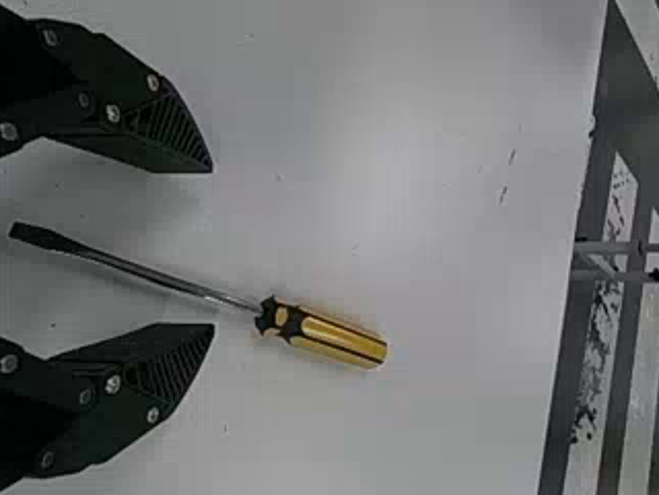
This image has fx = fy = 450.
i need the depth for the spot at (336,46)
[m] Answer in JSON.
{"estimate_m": 0.261}
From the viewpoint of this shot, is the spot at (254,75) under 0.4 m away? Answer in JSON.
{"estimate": true}
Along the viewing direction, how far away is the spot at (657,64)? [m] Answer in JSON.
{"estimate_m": 3.054}
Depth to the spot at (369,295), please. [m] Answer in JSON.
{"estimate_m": 0.271}
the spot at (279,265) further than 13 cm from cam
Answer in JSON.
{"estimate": true}
